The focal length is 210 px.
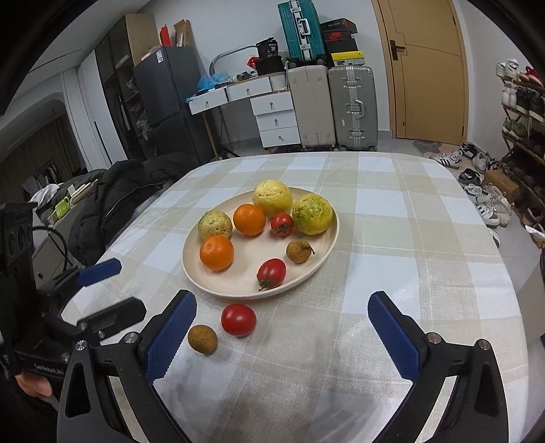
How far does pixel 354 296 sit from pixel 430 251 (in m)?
0.113

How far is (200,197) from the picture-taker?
41.0cm

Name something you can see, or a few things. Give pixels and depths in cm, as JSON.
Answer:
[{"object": "shallow cream plate", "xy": [191, 269], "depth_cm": 22.6}, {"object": "worktop", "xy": [391, 238], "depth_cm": 22.8}, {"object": "small rough brown fruit", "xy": [202, 339], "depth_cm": 15.2}, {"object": "smooth round red tomato", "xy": [238, 319], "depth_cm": 16.1}]

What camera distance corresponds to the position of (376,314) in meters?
0.097

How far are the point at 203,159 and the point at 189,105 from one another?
1.958 ft

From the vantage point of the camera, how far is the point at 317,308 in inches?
7.19

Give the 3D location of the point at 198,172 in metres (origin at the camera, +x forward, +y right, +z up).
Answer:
(0.542, -0.238, 0.179)

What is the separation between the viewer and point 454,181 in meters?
0.295

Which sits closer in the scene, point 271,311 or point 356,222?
point 271,311

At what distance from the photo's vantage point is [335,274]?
0.208 metres

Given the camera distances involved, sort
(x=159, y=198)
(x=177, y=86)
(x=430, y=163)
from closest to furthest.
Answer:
(x=430, y=163)
(x=159, y=198)
(x=177, y=86)

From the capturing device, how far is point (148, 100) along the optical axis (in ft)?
5.026

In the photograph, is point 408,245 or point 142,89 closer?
point 408,245

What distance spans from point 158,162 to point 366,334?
995 millimetres

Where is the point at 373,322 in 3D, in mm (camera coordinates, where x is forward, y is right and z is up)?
(100, 50, -48)

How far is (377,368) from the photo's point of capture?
5.01 inches

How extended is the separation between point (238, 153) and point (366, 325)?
2206 millimetres

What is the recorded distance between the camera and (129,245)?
333 mm
